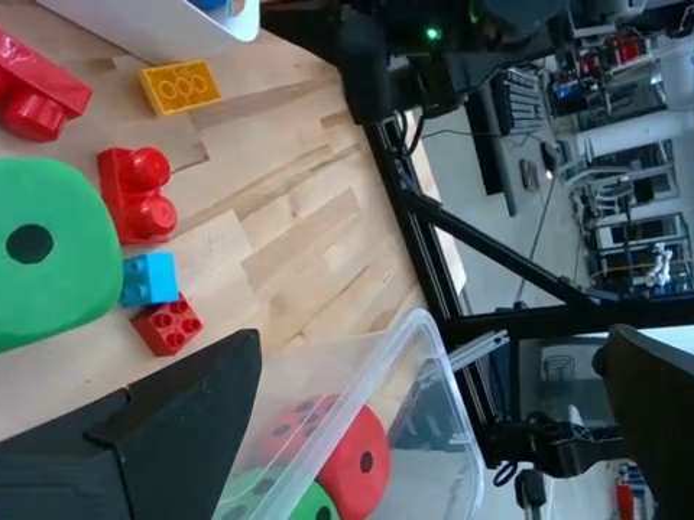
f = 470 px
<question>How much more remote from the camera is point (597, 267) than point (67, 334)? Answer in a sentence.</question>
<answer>It's 4563 millimeters deeper.</answer>
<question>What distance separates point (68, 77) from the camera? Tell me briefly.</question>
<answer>Maybe 281 millimeters.</answer>
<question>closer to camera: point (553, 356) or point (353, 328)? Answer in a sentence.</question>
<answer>It's point (353, 328).</answer>
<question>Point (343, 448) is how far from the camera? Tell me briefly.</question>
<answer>361 millimeters.</answer>
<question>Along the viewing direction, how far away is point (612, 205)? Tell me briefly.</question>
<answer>About 4691 millimeters.</answer>
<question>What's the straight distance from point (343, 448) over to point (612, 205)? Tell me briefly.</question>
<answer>About 5200 millimeters apart.</answer>
